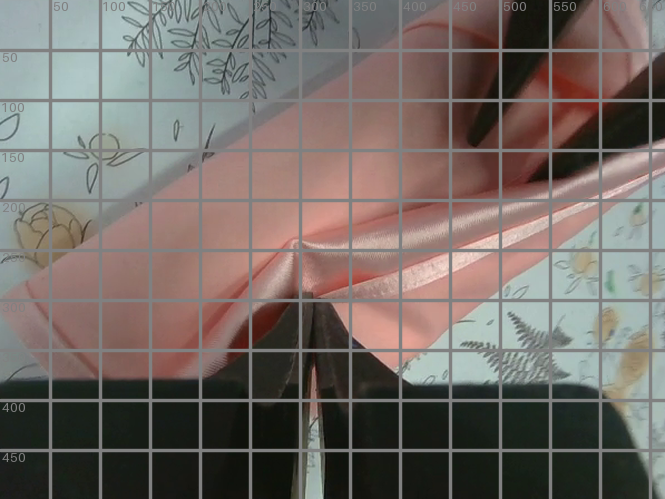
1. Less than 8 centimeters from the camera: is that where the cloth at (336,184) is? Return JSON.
{"result": false}
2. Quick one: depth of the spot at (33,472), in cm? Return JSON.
{"result_cm": 2.9}
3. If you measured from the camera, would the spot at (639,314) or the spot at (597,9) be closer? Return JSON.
{"result": "spot at (597,9)"}
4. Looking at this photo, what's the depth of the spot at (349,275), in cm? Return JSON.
{"result_cm": 14.9}
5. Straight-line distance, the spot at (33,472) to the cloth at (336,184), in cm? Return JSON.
{"result_cm": 12.4}
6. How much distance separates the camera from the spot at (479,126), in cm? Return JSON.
{"result_cm": 15.1}
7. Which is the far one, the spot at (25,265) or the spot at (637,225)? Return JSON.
{"result": "spot at (637,225)"}
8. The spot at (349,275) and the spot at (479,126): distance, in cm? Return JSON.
{"result_cm": 6.8}
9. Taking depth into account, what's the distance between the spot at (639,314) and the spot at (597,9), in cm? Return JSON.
{"result_cm": 16.5}
